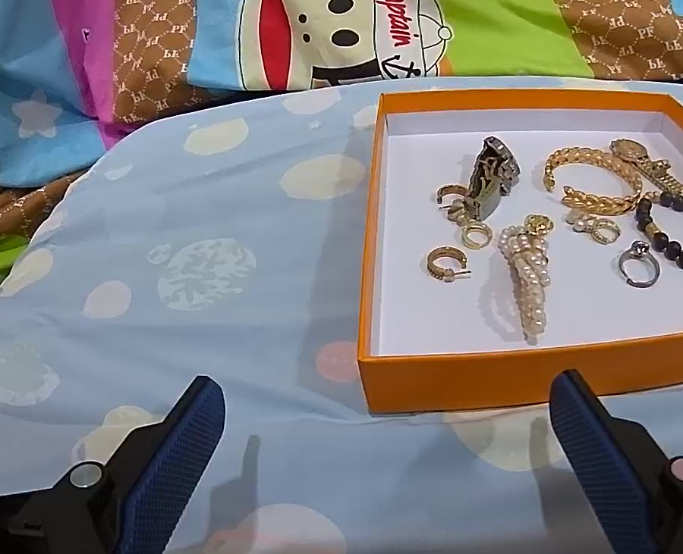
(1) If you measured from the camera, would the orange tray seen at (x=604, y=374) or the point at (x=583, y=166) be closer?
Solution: The orange tray seen at (x=604, y=374) is the nearer one.
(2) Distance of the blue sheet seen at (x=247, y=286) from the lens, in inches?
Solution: It's 8.3 in away.
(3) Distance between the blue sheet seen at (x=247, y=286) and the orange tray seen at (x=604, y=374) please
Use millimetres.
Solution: Roughly 152 mm.
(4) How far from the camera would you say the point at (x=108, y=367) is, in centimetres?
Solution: Approximately 18.6 cm.
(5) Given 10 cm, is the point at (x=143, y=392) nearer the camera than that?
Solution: Nope.
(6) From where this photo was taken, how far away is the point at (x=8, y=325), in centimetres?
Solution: Somewhere near 21.4 cm.
